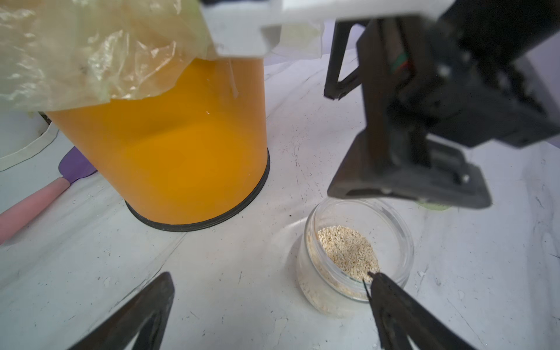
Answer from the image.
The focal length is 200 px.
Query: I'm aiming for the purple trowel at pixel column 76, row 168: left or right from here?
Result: Looks like left.
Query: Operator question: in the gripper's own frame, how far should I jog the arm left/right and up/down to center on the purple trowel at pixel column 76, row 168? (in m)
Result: Go 0.320 m left and 0.049 m down.
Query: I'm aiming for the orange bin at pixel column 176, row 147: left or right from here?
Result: Looks like left.
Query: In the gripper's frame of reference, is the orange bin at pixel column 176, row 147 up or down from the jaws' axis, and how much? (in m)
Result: Move 0.030 m up.
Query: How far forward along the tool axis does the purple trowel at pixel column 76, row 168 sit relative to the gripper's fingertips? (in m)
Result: About 0.223 m.
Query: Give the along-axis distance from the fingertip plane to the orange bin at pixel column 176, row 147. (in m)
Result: Something like 0.096 m.
